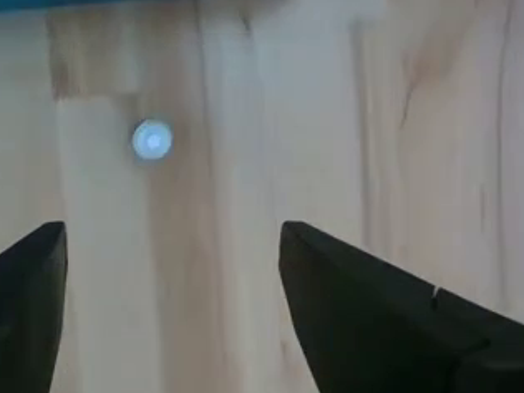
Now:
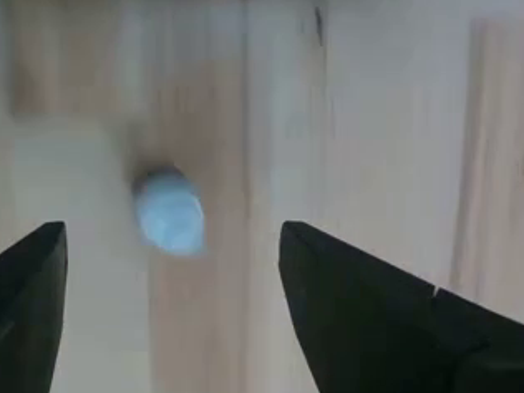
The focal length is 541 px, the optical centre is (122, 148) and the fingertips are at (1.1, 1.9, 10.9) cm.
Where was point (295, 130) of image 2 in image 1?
[239, 101]
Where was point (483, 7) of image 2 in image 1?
[354, 10]
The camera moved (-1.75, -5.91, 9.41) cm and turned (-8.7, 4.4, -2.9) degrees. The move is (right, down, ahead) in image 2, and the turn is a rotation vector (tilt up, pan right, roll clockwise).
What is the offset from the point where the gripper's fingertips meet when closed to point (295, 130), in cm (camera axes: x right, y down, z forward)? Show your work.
Same point in image 1: (239, 101)
Lens distortion: small
Without the rotation = (239, 101) rotated by (8.7, -4.4, 2.9) degrees = (203, 23)
Shift in y = 23 - 130 = -107 px
Pixels from centre = 23 - 148 = -125 px
Depth = (focal length * move down - pixels from centre * move ahead) / shift = (541 * (-5.91) - (-125) * 9.41) / (-107) = (-3197.31 - (-1176.25)) / (-107) = -2021.06 / (-107) = 18.9 cm
Right of the camera = (x - centre x) * depth / focal length = (295 - 122) * 18.9 / 541 = 6.0 cm
Down from the camera = (y - centre y) * depth / focal length = (130 - 148) * 18.9 / 541 = -0.6 cm
From the fingertips = (right, down, depth) - fingertips = (6.0, -0.6, 18.9) - (1.1, 1.9, 10.9) = (4.9, -2.5, 8.0) cm
Would closing now pinch that exact spot? no
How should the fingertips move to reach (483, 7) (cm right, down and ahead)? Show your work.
Same point in image 1: (354, 10)
Lens distortion: small
Without the rotation = (354, 10) rotated by (8.7, -4.4, 2.9) degrees = (325, -65)
Shift in x = 325 - 483 = -158 px
Pixels from centre = 325 - 122 = 203 px
Depth = (focal length * move right - pixels from centre * move ahead) / shift = (541 * (-1.75) - 203 * 9.41) / (-158) = (-946.75 - 1910.23) / (-158) = -2856.98 / (-158) = 18.1 cm
Right of the camera = (x - centre x) * depth / focal length = (483 - 122) * 18.1 / 541 = 12.1 cm
Down from the camera = (y - centre y) * depth / focal length = (7 - 148) * 18.1 / 541 = -4.7 cm
From the fingertips = (right, down, depth) - fingertips = (12.1, -4.7, 18.1) - (1.1, 1.9, 10.9) = (11.0, -6.6, 7.2) cm
Would closing now pinch that exact spot? no
